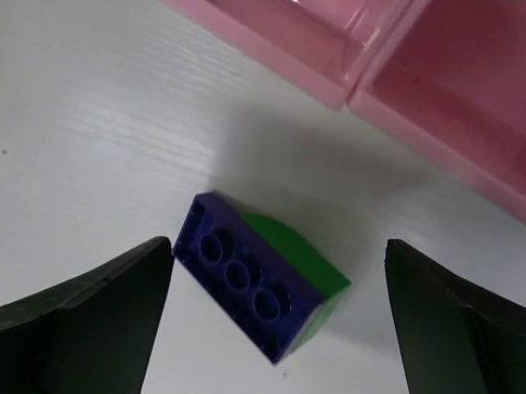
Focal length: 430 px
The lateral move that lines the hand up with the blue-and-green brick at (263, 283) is 5 mm left.
